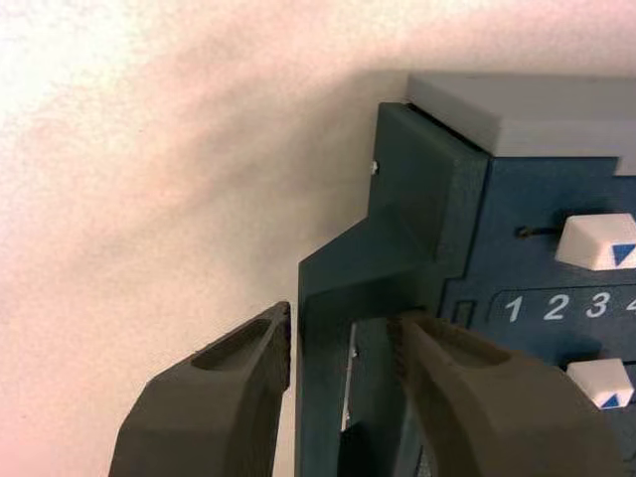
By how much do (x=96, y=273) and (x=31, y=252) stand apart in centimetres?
3.0

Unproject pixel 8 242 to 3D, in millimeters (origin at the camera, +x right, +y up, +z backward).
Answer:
(-142, -2, -194)

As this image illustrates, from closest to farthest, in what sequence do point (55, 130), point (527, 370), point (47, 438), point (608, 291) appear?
point (527, 370), point (608, 291), point (55, 130), point (47, 438)

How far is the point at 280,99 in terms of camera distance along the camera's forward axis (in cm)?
18.2

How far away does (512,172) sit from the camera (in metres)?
0.115

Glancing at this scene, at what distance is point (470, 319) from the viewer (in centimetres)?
13.1

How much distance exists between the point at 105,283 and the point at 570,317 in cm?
20.0

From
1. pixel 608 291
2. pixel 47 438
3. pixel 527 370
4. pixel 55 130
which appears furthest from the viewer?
pixel 47 438

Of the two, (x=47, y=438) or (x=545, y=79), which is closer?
(x=545, y=79)

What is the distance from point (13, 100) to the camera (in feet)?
0.547

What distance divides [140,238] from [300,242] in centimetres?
7.7

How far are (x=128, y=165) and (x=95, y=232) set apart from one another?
3.7 centimetres

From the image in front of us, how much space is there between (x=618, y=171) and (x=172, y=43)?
0.158 metres

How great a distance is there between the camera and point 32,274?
20.3 centimetres

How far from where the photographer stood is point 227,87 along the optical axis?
177 mm

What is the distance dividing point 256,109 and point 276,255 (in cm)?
7.3

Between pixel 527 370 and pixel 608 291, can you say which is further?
pixel 608 291

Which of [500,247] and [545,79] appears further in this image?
[545,79]

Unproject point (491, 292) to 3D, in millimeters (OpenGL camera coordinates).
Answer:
(52, -16, -129)

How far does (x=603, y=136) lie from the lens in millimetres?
114

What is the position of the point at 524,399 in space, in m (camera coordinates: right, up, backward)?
(0.035, -0.028, -0.074)

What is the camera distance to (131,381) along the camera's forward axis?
9.52 inches

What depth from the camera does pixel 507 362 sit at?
0.087 m
